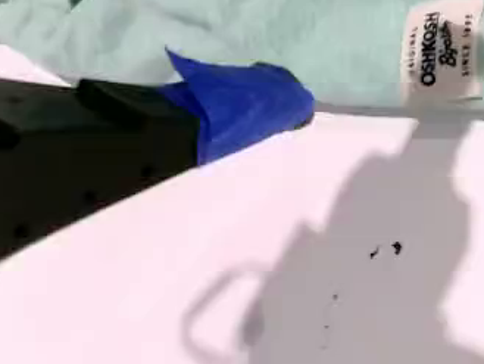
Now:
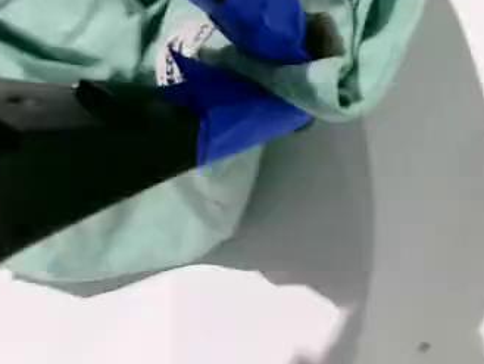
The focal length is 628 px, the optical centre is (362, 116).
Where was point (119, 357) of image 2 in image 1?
[267, 174]
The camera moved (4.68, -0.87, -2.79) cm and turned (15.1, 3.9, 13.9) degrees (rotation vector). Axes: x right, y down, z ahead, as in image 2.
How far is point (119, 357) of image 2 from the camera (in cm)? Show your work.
In image 1: (267, 174)
Lens distortion: too large to triangulate
Estimated depth ≈ 20.2 cm
